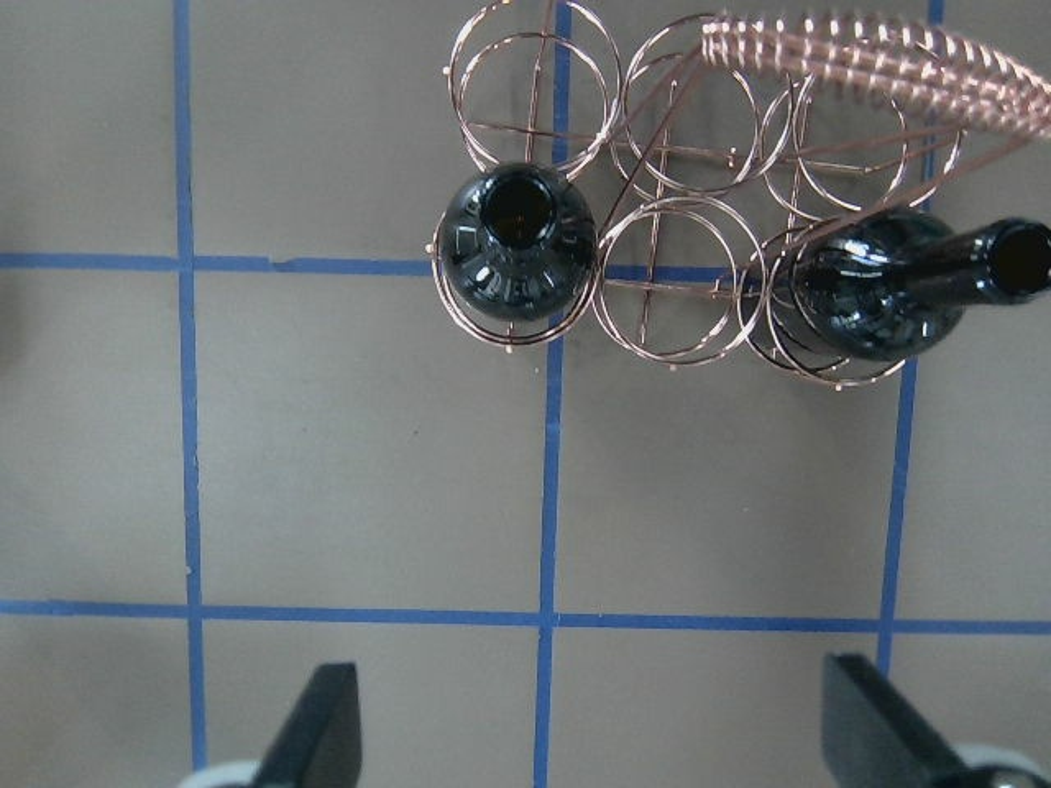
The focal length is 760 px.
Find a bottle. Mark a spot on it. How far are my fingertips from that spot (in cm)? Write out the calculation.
Where the fingertips would meet: at (586, 674), depth ≈ 16.0 cm
Bottle: at (516, 253), depth ≈ 25.1 cm
Ahead = object depth − fingertip depth = 25.1 − 16.0 = 9.1 cm
Right of the fingertips ≈ -1.7 cm
Down from the fingertips ≈ -10.5 cm
Distance = √(ahead² + right² + down²) = √(9.1² + (-1.7)² + (-10.5)²) = 14.0 cm
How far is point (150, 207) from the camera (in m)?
0.493
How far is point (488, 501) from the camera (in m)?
0.518
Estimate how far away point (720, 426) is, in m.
0.512
